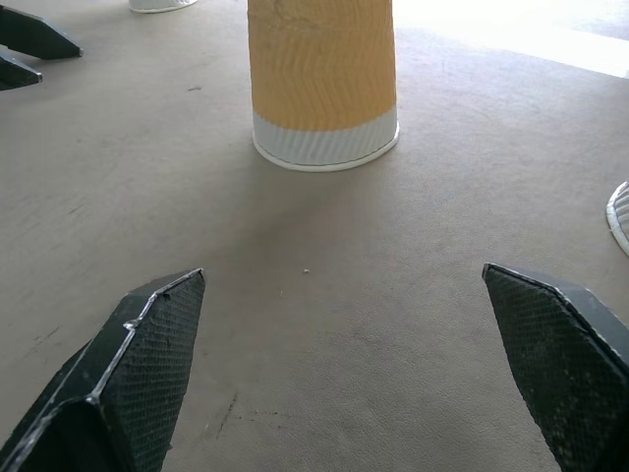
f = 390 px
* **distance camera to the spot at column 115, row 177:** 0.196m.
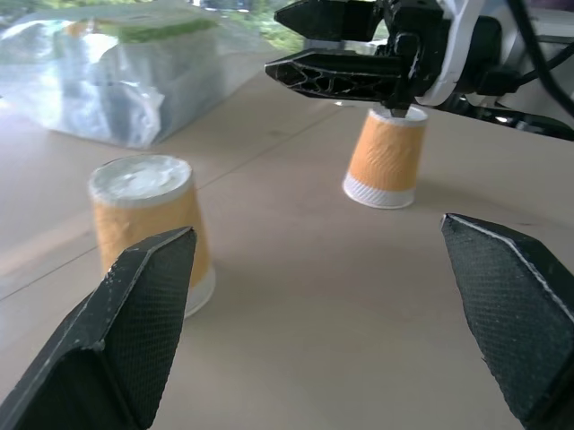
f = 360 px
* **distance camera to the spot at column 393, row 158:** 0.320m.
